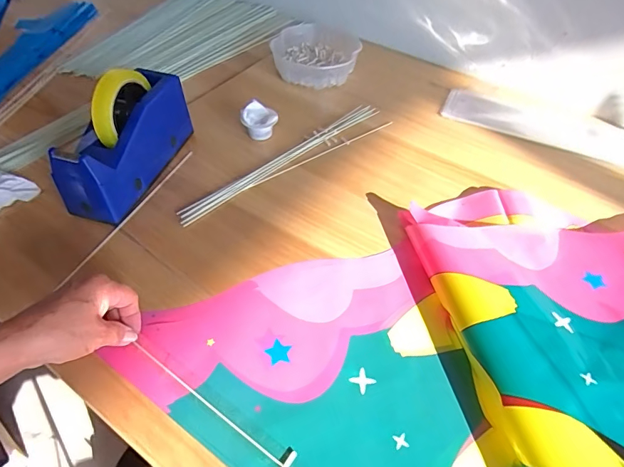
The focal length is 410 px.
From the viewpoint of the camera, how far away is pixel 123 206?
50.1 cm

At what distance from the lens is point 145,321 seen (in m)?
0.421

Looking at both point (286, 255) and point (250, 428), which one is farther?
point (286, 255)

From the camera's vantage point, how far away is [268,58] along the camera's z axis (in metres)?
0.781

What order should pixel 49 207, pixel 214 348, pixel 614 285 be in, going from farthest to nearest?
pixel 49 207 → pixel 614 285 → pixel 214 348

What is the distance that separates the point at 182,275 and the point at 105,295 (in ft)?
0.358

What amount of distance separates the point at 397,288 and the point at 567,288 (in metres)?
0.179

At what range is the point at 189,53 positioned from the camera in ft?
2.648

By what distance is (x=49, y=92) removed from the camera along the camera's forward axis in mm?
707

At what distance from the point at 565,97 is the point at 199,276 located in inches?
26.47

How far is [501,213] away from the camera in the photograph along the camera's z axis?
1.727ft

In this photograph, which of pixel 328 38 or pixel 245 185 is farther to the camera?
pixel 328 38

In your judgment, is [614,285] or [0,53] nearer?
[614,285]

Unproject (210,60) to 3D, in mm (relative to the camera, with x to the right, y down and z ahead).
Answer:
(-195, -332, 794)

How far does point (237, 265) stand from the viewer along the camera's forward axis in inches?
18.50

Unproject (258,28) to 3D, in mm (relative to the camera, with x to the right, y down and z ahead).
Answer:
(-115, -438, 885)

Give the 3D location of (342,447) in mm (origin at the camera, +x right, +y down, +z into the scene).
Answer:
(26, 182, 351)

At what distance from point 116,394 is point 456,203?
44.8cm

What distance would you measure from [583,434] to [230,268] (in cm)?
35.9

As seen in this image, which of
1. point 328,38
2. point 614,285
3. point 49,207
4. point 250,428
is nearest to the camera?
point 250,428

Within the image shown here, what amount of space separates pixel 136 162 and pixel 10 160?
0.217 m

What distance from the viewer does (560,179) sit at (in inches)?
23.25

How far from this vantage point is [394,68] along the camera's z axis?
2.513 ft
